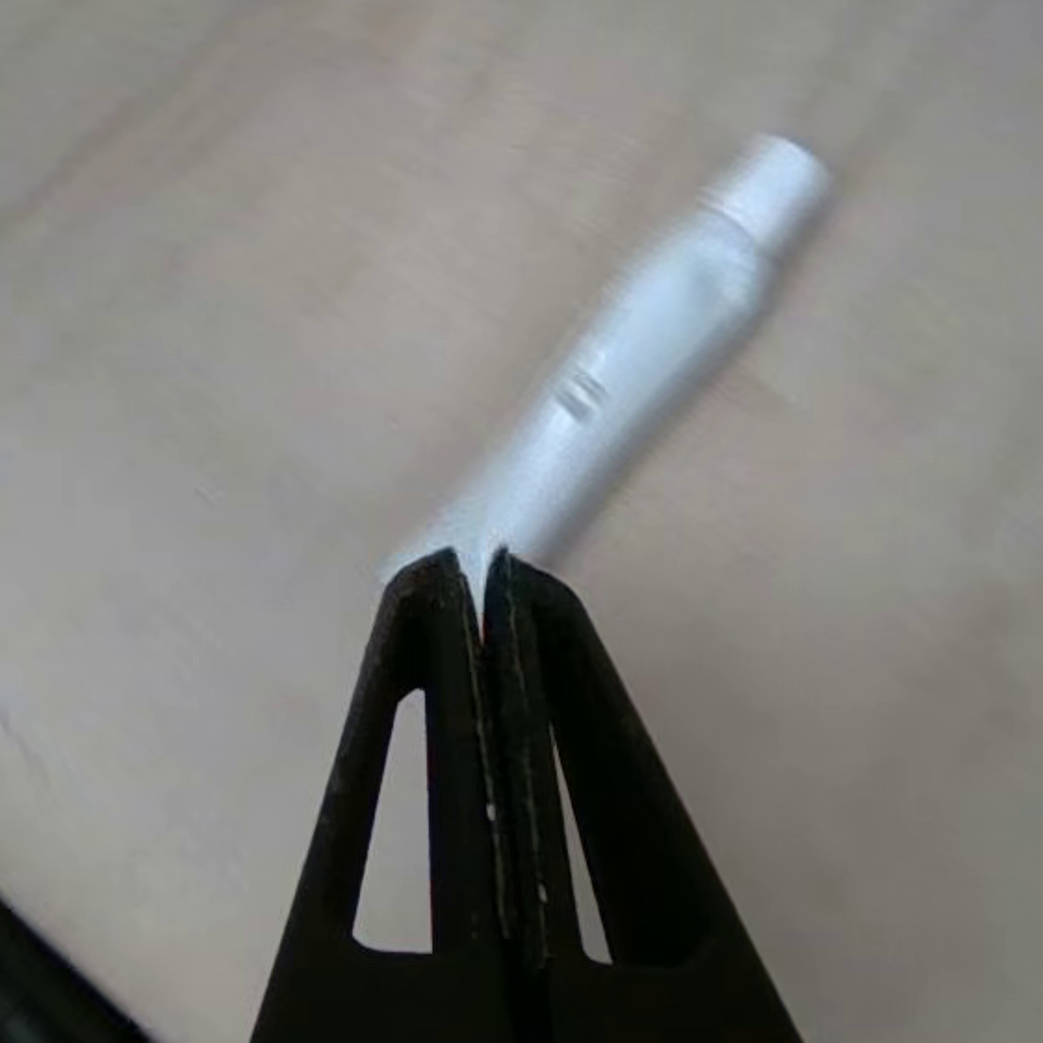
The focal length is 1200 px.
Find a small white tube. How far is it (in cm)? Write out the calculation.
Location: (676, 318)
Endpoints: (576, 345), (665, 421)
Apparent span = √((665 - 576)² + (421 - 345)²) = 117 px
Real span ≈ 1.5 cm
Distance = focal length × real span / apparent span = 1200 × 1.5 / 117 = 15.4 cm
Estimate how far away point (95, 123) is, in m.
0.165
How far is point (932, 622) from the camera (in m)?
0.143
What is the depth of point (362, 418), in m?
0.157
